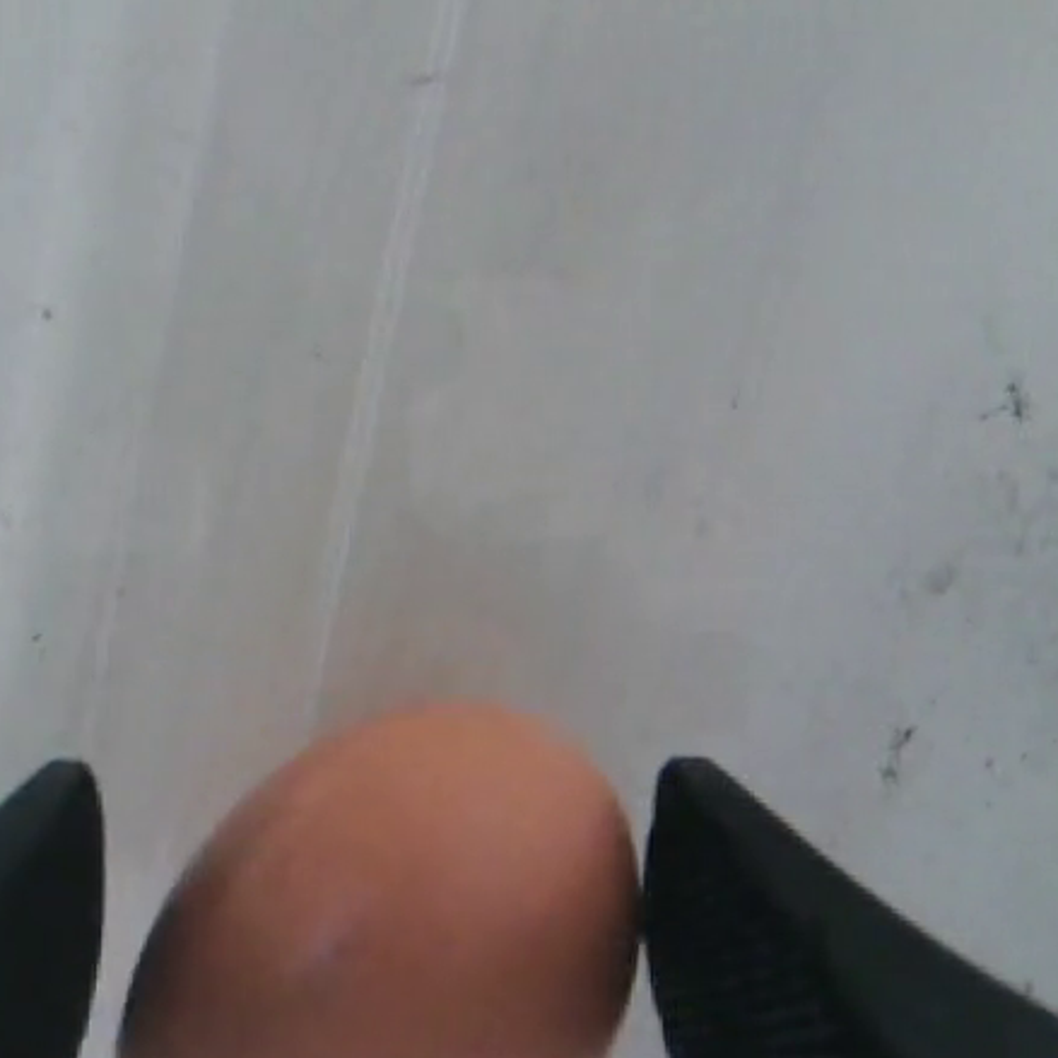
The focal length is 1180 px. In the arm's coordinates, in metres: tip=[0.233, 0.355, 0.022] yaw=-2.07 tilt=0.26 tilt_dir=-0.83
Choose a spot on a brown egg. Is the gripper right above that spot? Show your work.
Brown egg: at (386, 965)
Where the gripper would land: (381, 842)
Offset right in the picture ≈ -0.002 m
Offset up in the picture ≈ -0.002 m
Picture right, in the arm's axes = (cos(yaw), sin(yaw)) = (cos(-2.07), sin(-2.07)) = (-0.479, -0.878)
Picture up, in the arm's axes = (-sin(yaw), cos(yaw)) = (0.878, -0.479)
Move = offset right × picture right + offset up × picture up = -0.002 × (-0.479, -0.878) + (-0.002) × (0.878, -0.479) = (-0.001, 0.003) m
New position = tip + move = (0.233, 0.355) + (-0.001, 0.003) = (0.232, 0.358) m
Distance to move = √((-0.001)² + 0.003²) = 0.003 m
Lined up (within 0.02 m)? 0.003 < 0.02, so yes
